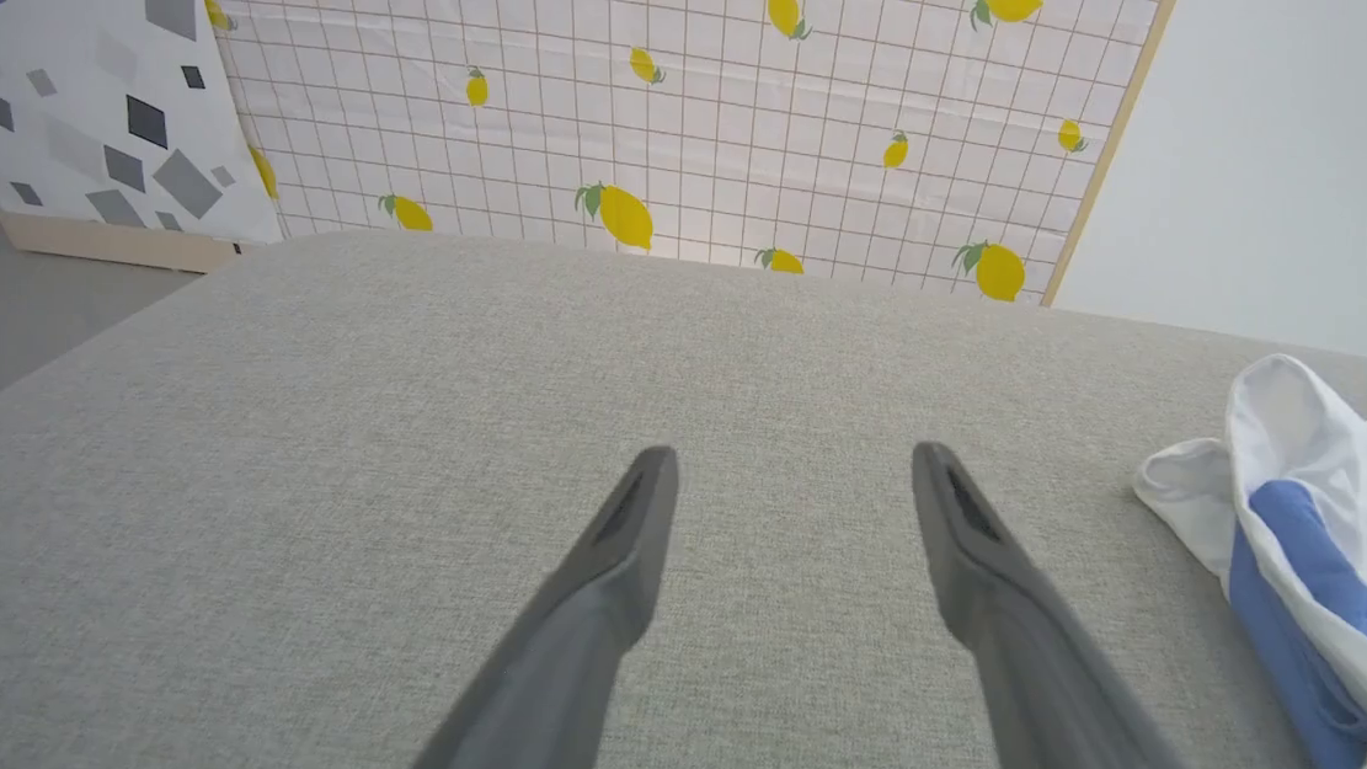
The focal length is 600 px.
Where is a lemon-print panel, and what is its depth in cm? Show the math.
Position in the image: (678, 123)
Opposite edges: (260, 151), (1111, 151)
Size in the image = 1111 - 260 = 851 px
Real size ≈ 128.5 cm
Distance from the camera = focal length · real size / size in the image = 600 · 128.5 / 851 = 90.6 cm
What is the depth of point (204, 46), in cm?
80.7
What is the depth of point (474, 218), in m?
0.95
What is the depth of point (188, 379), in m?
0.28
